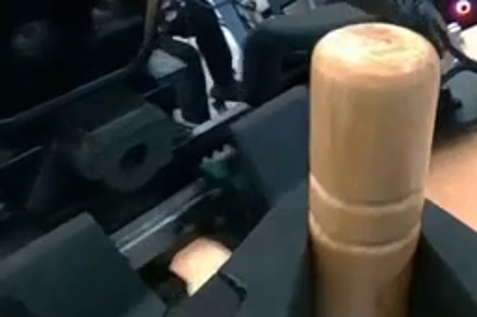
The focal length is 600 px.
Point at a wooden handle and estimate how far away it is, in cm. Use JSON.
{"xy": [373, 63], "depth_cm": 7.3}
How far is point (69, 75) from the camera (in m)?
0.139
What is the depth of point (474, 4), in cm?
230.7
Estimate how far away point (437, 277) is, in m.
0.082
